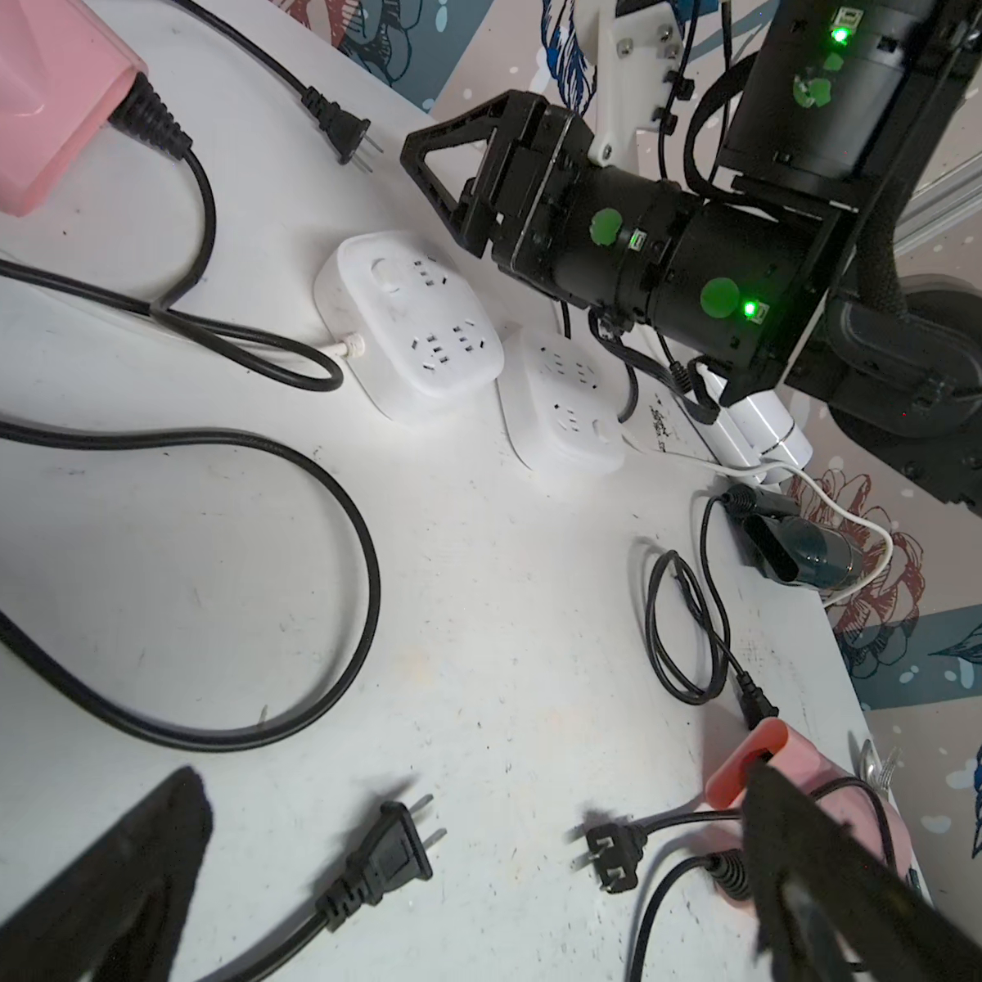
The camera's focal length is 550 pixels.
**What translation, sideways and vertical only, points the jaws at the back pink blow dryer, in cm? Return JSON. Use signs: + is right and down.**
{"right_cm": -15.6, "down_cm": -11.7}

**Looking down the gripper's axis, how far ahead of the tips is the back pink blow dryer, in cm? Return JSON.**
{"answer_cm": 15.8}

**How far is the black plug located at column 613, row 840 displaced vertically from the end effector's aim, in the end effector frame, in cm? Return JSON. Count down as positive.**
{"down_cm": 19.0}

**Looking down the gripper's axis, how far ahead of the tips is the white power strip located at column 564, row 427, in cm? Return JSON.**
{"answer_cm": 27.1}

**Does the ray from the fingers go within 5 cm of the white power strip located at column 564, row 427? Return JSON.**
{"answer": false}

**What is the distance between the camera and the black plug located at column 613, row 840, in cm? Return JSON.**
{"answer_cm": 27.9}

**State whether the black plug located at column 613, row 840 appears left or right of the gripper. Return JSON.**
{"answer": "right"}

